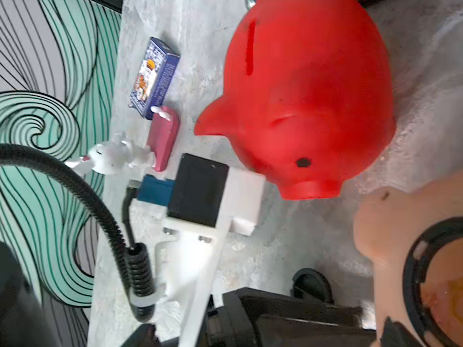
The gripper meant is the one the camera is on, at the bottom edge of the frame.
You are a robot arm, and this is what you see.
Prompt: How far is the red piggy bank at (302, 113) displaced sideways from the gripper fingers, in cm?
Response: 1.8 cm to the right

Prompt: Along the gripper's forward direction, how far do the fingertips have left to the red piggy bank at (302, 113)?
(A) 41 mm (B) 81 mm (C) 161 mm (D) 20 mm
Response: (B)

